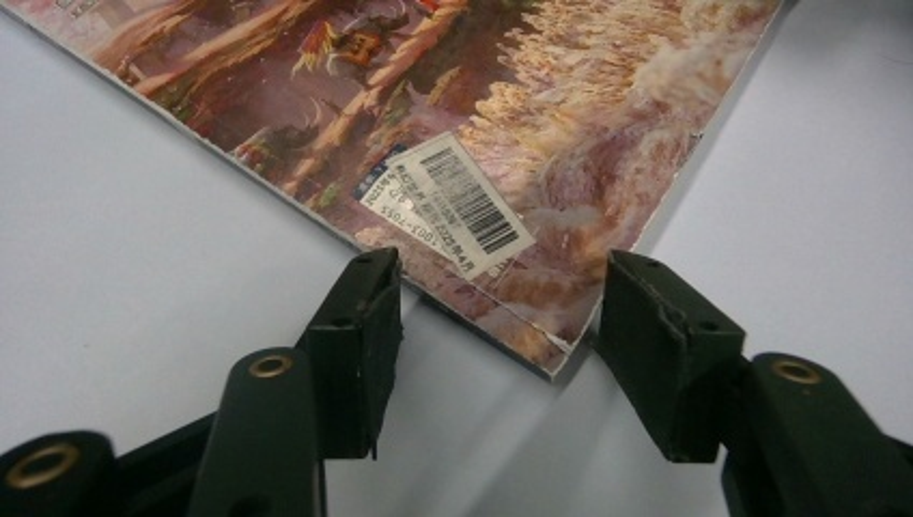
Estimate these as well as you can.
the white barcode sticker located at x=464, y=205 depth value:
11.8 cm
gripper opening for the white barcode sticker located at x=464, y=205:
2.0 cm
